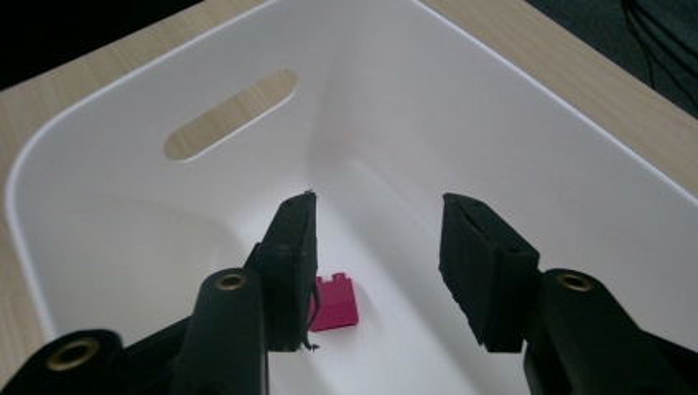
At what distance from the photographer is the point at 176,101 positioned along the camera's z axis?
0.168m

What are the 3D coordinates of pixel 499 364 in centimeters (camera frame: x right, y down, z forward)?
(9.6, 10.6, 22.5)

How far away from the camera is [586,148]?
138mm

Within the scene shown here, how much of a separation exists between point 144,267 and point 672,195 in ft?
0.735

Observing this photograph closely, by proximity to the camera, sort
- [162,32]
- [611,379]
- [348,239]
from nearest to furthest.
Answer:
[611,379] < [348,239] < [162,32]

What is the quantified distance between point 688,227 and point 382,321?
6.61 inches

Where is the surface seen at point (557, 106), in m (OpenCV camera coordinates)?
(0.080, -0.035, 0.137)

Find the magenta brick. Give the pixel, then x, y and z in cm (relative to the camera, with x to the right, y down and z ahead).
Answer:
(338, 302), at (-0.6, 6.5, 22.3)

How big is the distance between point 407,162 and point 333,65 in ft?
0.277

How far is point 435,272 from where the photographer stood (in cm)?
25.2

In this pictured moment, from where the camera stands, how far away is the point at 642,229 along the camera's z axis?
13.8 cm

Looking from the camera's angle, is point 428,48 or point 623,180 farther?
point 428,48

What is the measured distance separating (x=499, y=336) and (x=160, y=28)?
1.416 feet

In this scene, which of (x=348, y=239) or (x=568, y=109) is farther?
(x=348, y=239)

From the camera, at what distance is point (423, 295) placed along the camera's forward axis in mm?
246

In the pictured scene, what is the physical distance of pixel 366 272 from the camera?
0.836 feet

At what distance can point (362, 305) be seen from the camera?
24.6cm

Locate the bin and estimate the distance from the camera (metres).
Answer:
[124,223], 0.176 metres

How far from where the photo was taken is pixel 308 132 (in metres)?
0.252
